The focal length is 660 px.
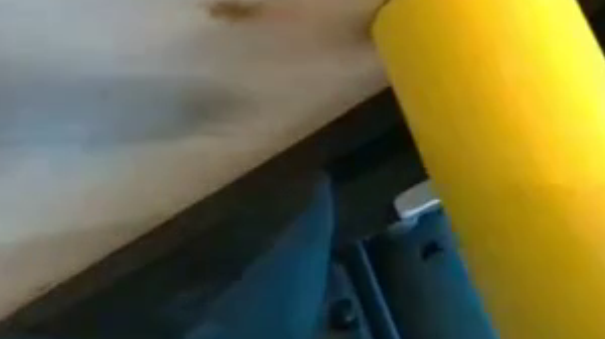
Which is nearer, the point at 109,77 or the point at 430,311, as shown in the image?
the point at 109,77

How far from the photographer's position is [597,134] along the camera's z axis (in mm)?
83

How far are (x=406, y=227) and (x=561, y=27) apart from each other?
0.073 metres

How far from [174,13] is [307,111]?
6.2cm

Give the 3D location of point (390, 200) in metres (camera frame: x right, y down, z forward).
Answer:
(0.019, 0.007, 0.140)

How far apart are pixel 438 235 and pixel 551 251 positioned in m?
0.073

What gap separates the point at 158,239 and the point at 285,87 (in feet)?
0.265

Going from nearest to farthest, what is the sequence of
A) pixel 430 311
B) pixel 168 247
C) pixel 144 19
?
pixel 144 19
pixel 430 311
pixel 168 247

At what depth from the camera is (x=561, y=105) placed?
3.29 inches

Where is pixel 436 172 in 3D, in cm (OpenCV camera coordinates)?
(2.0, 0.1, 9.6)

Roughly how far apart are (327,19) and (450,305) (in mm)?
83

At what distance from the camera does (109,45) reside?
8.1 cm

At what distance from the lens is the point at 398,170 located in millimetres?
140

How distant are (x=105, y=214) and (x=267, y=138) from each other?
41mm

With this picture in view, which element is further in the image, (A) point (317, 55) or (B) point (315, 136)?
(B) point (315, 136)

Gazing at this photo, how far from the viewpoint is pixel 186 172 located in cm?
14.9

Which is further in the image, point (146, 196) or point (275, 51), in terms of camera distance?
point (146, 196)

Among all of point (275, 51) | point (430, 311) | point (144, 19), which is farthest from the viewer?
point (430, 311)

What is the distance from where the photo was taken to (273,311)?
87 mm

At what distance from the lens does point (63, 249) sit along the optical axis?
17.5cm

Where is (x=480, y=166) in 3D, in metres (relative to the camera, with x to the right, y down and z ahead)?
(0.024, 0.000, 0.087)

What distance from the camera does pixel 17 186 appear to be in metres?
0.119

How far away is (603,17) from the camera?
0.111 metres
